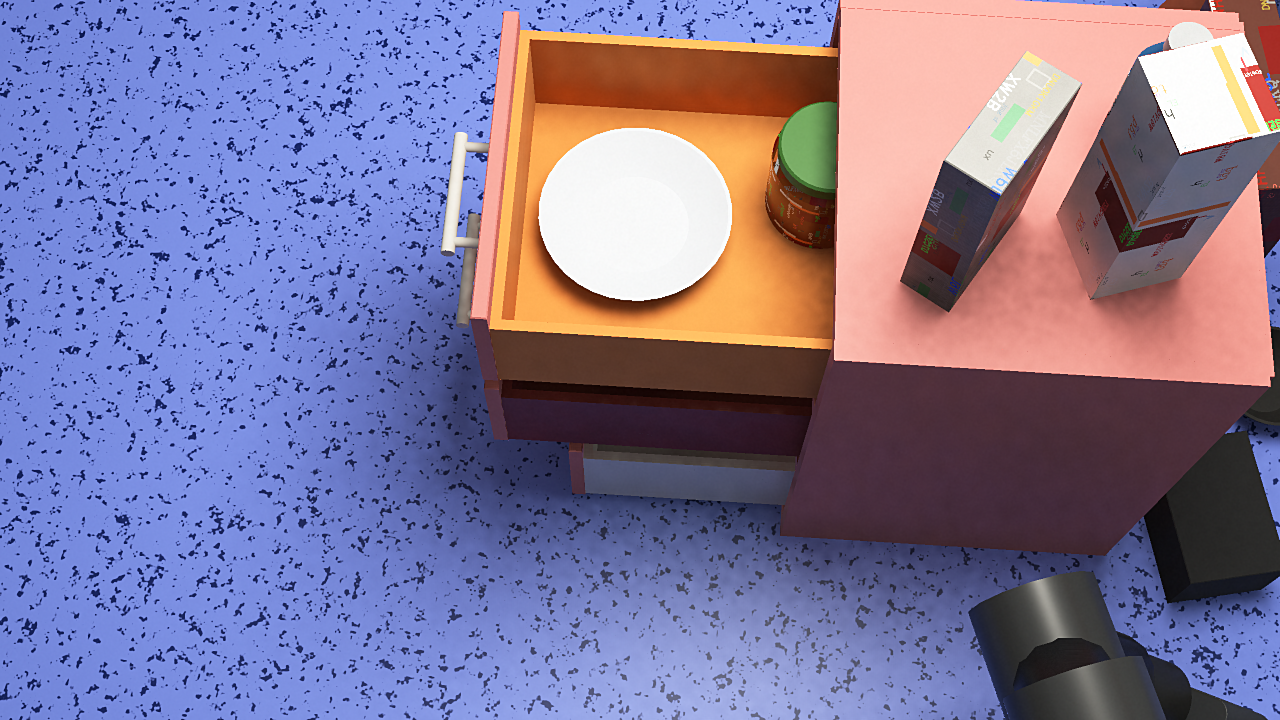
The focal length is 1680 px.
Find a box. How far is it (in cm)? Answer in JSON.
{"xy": [1215, 527], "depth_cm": 150.5}
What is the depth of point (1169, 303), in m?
1.189
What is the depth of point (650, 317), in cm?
133.0
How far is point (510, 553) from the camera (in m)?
1.562
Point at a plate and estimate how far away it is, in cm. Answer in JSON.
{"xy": [635, 214], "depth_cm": 136.0}
